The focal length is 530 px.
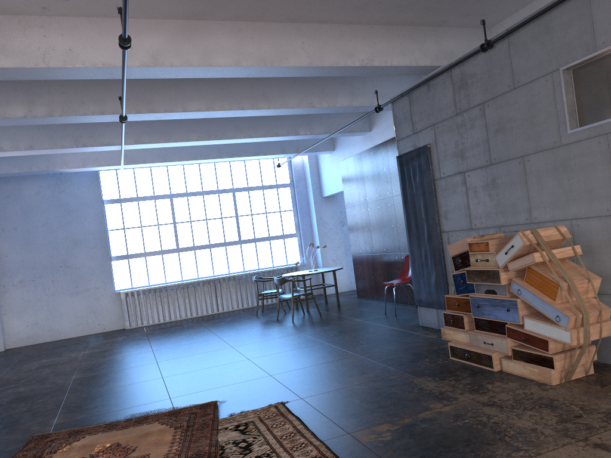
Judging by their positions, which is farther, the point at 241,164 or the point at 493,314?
the point at 241,164

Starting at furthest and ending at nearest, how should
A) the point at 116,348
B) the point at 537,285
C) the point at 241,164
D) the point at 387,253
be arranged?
1. the point at 241,164
2. the point at 387,253
3. the point at 116,348
4. the point at 537,285

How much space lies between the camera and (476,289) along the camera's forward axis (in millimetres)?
5293

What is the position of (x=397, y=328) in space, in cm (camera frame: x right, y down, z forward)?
(102, 129, 779)

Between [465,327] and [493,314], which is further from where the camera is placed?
[465,327]

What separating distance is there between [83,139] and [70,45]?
3.82 metres

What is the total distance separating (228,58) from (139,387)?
12.9 feet

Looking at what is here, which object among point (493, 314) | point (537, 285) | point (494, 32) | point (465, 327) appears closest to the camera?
point (537, 285)

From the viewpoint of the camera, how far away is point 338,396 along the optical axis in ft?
15.9

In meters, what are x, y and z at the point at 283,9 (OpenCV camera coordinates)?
(-0.49, -2.49, 5.71)

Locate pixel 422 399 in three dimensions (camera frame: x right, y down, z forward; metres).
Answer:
(0.80, 1.35, 4.46)

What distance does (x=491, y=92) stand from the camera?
5.75m

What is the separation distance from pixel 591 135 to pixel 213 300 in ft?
32.1

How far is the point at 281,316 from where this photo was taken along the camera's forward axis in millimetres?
10693

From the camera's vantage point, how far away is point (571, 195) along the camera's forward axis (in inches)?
194

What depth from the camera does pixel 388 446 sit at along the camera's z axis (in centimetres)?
359

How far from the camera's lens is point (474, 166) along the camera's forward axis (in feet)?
20.3

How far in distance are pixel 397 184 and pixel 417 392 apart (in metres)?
5.79

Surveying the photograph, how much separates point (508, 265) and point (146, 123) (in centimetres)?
684

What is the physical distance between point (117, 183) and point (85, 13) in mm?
7611

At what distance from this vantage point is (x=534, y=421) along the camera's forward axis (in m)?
3.69

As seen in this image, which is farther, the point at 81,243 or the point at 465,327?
the point at 81,243

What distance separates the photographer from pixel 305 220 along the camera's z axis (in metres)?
13.9
